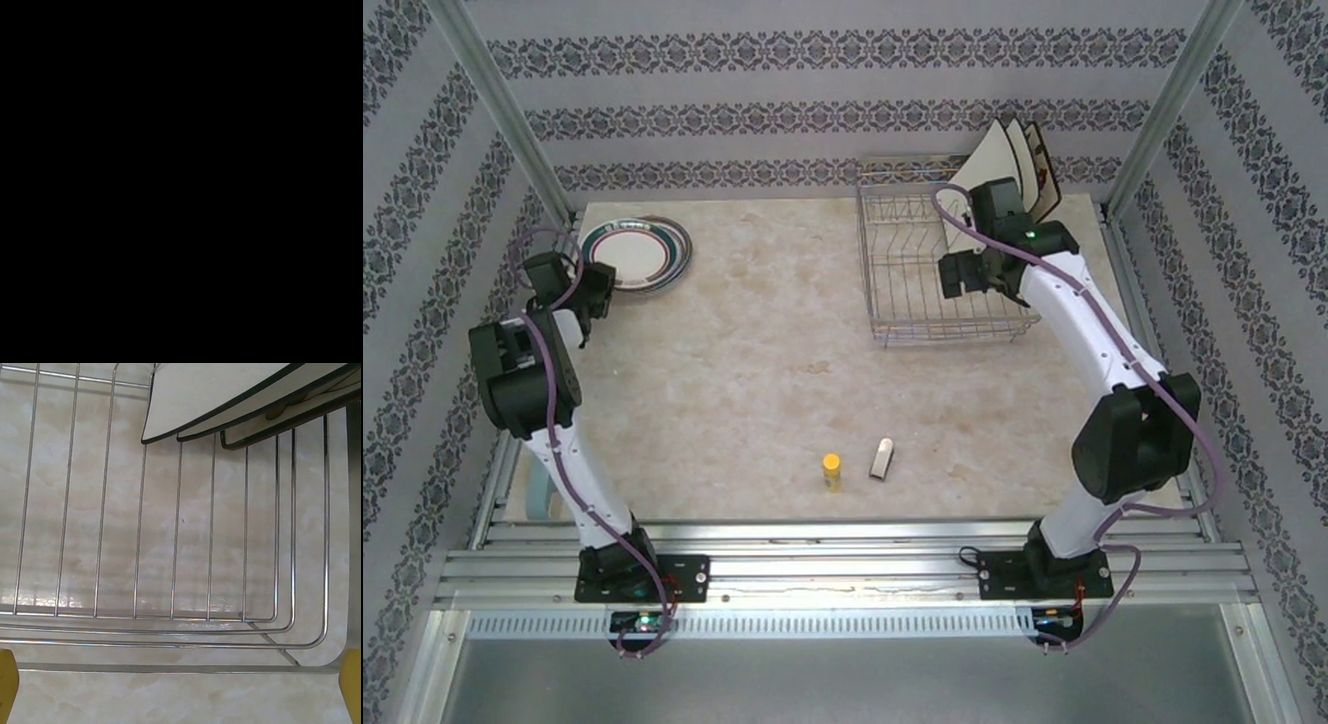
Along the line the hand is pointing, how far ahead of the fingertips does the dish rack located at 353,529 lie?
Answer:
Approx. 12.1cm.
How far sideways must you move the gripper to be aligned with the dish rack located at 353,529?
Answer:
Right by 11.2cm.
